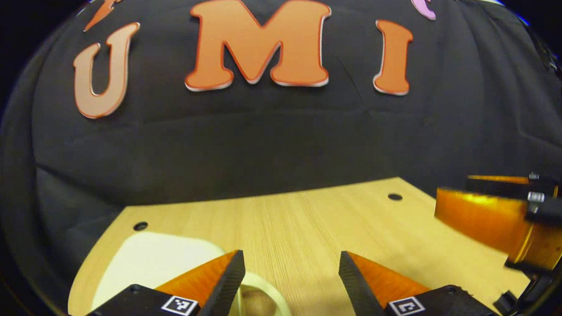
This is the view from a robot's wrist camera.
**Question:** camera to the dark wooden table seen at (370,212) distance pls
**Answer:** This photo doesn't show any dark wooden table.

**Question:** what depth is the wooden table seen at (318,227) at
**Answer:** approx. 0.505 meters

